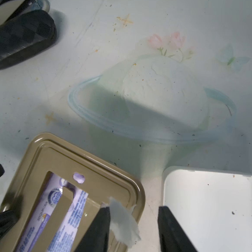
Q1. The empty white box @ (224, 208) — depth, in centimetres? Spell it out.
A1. twenty centimetres

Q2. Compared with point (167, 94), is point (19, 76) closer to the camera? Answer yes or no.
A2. no

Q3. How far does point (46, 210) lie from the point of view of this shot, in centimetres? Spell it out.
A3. seventeen centimetres

